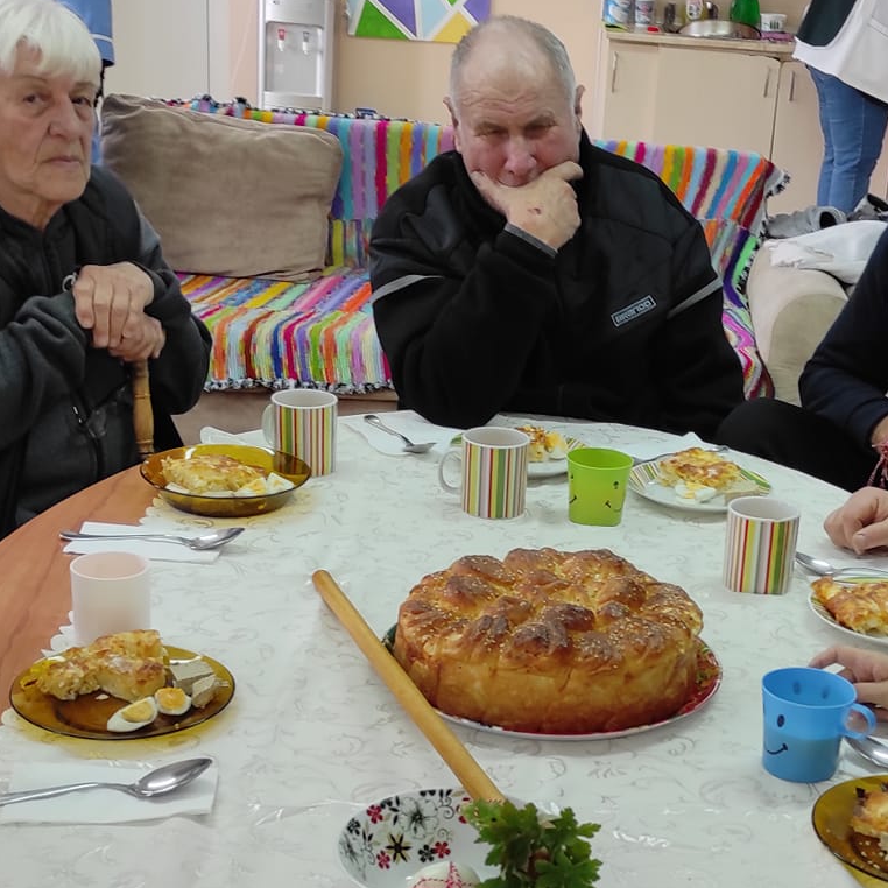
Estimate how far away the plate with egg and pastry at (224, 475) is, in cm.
208.2
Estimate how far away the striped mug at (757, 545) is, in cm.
190.5
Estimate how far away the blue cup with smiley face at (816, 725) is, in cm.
146.7
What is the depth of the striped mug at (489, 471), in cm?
208.2
